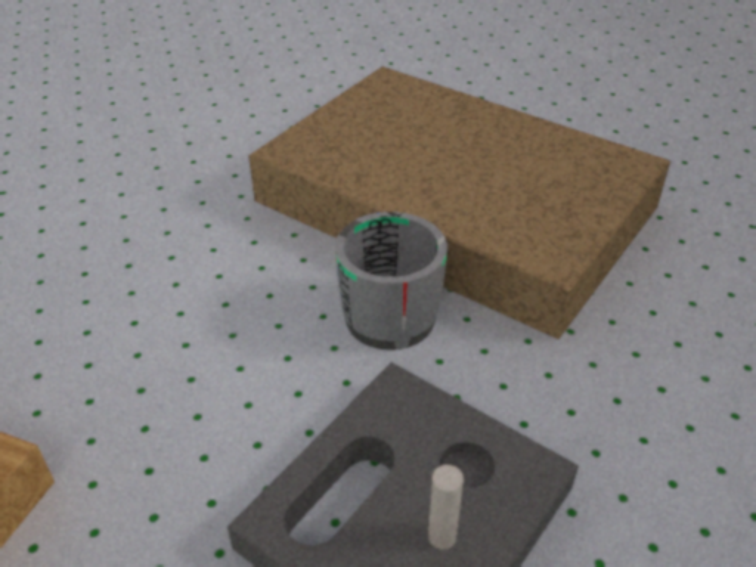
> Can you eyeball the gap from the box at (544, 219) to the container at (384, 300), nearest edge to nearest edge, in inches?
0.2 inches
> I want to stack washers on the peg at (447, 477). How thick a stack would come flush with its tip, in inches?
1.0 inches
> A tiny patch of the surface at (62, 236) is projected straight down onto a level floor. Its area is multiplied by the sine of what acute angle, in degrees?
90°
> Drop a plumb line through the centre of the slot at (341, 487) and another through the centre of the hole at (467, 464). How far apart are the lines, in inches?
1.4 inches
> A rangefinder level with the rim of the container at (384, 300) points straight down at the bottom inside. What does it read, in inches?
1.1 inches
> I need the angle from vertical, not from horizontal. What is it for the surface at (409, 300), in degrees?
2°
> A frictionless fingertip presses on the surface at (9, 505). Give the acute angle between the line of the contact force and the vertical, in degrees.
90°
